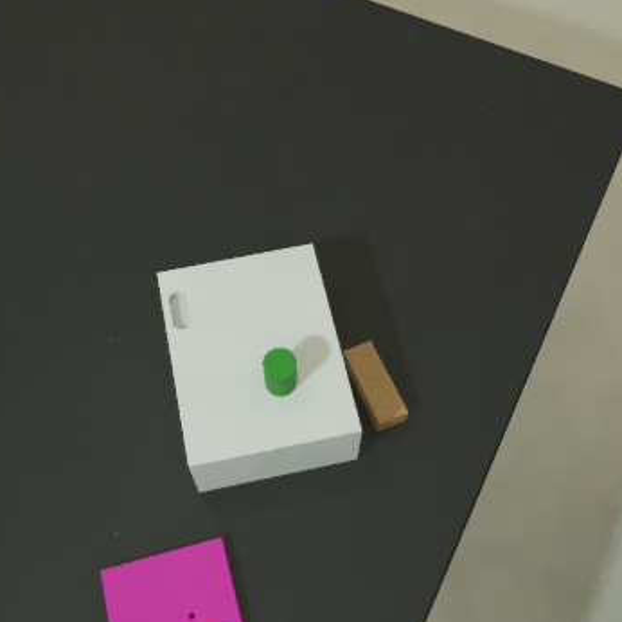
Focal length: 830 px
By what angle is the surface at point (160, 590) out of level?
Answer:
0 degrees
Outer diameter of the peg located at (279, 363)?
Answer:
2 cm
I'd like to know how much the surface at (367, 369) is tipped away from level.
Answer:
0 degrees
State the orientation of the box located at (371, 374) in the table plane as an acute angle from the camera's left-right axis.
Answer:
66 degrees
